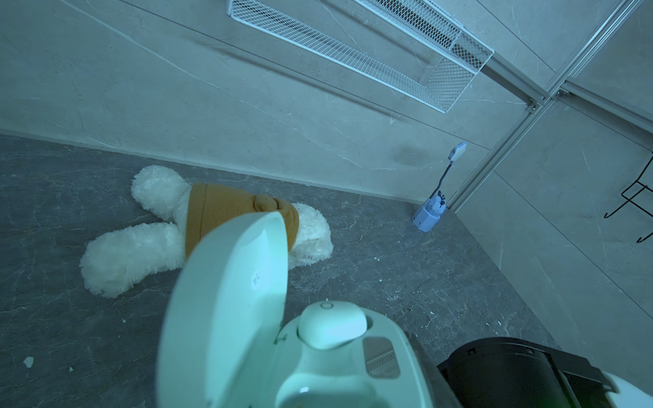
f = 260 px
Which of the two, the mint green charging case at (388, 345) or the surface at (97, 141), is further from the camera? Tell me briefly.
The surface at (97, 141) is deeper.
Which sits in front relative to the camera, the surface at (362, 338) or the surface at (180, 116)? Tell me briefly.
The surface at (362, 338) is nearer.
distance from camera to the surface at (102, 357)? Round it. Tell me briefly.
Depth: 29 cm.
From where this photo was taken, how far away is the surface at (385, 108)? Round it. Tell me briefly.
Depth: 63 cm.
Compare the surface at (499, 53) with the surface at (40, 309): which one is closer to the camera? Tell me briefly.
The surface at (40, 309), it seems.
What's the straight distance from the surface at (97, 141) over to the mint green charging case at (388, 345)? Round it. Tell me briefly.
Just about 62 cm.
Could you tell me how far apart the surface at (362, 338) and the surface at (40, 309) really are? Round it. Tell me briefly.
I'd say 39 cm.
